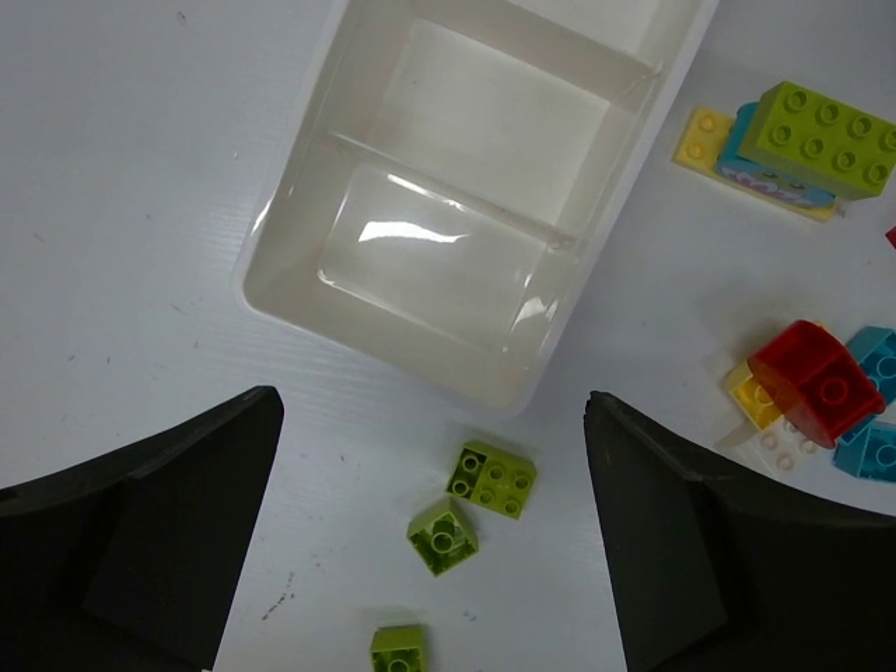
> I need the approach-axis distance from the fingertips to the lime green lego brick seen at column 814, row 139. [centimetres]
14.9 centimetres.
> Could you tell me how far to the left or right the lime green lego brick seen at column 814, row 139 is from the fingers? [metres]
Right 0.172 metres.
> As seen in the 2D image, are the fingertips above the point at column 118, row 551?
Yes.
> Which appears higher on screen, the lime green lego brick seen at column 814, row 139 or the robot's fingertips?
The lime green lego brick seen at column 814, row 139.
